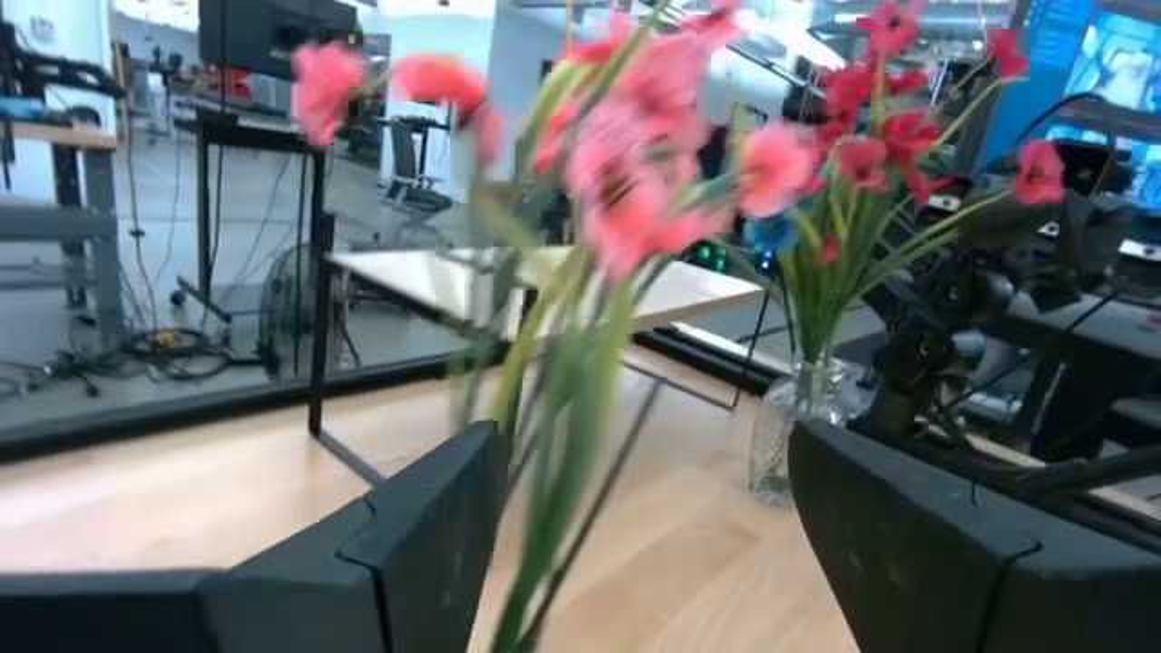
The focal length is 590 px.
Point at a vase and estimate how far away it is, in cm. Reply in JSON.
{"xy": [804, 398], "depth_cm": 46.5}
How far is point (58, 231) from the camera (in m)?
1.997
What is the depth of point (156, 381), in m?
2.060
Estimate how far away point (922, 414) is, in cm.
63.5
